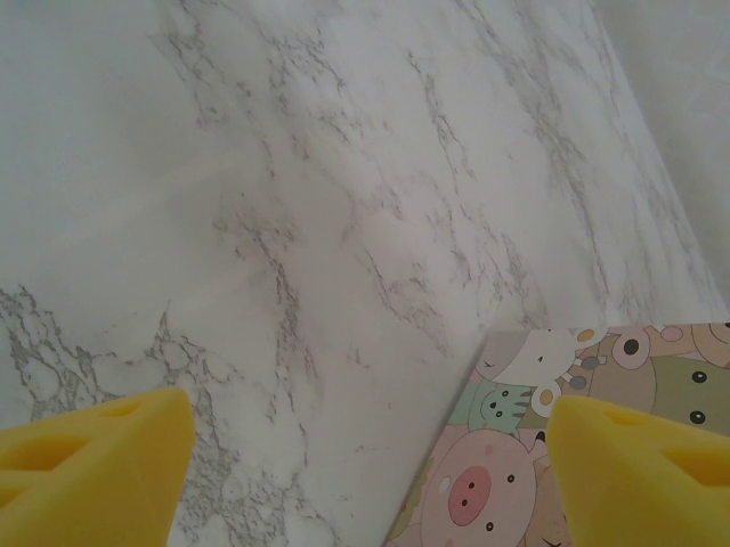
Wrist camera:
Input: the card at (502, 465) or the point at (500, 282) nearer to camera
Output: card at (502, 465)
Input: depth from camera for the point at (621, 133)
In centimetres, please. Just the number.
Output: 46.8
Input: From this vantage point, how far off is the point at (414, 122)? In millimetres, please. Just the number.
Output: 287
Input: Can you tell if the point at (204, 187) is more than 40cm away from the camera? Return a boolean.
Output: False
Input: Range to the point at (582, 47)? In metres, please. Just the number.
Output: 0.448
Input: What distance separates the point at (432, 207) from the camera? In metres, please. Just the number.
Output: 0.283
